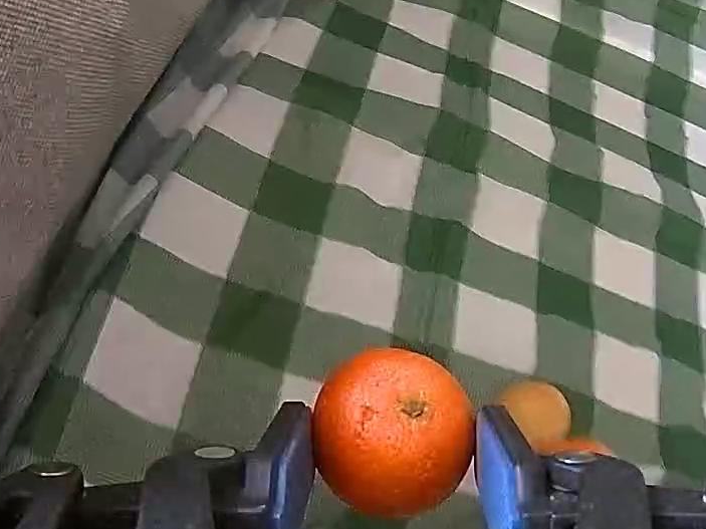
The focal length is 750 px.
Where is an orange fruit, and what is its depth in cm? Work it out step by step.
Pixel: (394, 422)
Opposite edges: (393, 348), (393, 517)
Span in the image = 517 - 348 = 169 px
True span ≈ 3.5 cm
Distance from the camera = focal length * true span / span in the image = 750 * 3.5 / 169 = 15.5 cm
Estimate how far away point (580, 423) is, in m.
0.27
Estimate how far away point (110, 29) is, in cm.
16.6
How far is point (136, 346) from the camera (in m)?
0.22
